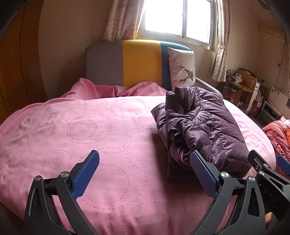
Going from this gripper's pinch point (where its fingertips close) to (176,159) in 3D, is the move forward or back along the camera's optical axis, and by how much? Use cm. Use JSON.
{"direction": "forward", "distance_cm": 5.6}

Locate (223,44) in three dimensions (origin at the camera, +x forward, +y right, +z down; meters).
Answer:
(1.028, 1.127, -1.111)

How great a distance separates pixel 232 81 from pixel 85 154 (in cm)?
202.5

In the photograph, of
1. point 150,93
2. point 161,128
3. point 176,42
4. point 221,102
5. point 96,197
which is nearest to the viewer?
point 96,197

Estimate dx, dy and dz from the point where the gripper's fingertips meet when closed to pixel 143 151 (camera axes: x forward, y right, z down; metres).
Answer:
(0.144, -0.004, 0.041)

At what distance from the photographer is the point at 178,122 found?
216 mm

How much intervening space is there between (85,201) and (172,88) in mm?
1094

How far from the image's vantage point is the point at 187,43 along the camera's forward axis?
3.848 ft

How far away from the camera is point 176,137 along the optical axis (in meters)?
0.199

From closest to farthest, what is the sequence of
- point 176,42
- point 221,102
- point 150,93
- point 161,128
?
1. point 161,128
2. point 221,102
3. point 150,93
4. point 176,42

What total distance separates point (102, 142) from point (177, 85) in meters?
0.941

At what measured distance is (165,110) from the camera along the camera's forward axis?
29.8 cm

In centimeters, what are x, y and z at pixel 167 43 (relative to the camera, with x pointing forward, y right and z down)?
(96.3, 23.7, -81.9)

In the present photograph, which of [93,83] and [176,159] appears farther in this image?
[93,83]

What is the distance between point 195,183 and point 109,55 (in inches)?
43.86

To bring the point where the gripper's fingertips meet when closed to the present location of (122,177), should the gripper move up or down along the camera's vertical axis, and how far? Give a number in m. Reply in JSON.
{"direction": "down", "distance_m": 0.084}

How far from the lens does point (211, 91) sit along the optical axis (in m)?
0.899

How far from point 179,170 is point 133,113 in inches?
10.72

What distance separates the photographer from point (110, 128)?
34.3 centimetres

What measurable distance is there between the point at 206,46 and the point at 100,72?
1563 millimetres

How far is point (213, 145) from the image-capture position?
0.178m

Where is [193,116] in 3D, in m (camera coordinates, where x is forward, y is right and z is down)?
(0.244, 0.111, -0.011)

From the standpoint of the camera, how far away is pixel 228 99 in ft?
4.812

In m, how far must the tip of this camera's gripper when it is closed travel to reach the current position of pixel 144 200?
0.120

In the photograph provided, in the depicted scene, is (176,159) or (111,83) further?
(111,83)

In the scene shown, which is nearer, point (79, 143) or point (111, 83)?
point (79, 143)

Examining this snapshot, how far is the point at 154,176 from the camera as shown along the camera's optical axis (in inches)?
8.64
